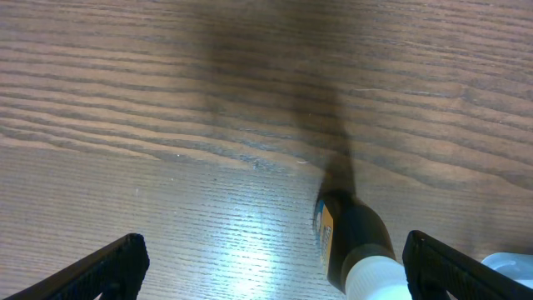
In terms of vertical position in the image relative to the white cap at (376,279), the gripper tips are further up.
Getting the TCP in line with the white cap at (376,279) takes 44 mm right and 20 mm down.
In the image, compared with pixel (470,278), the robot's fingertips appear higher.
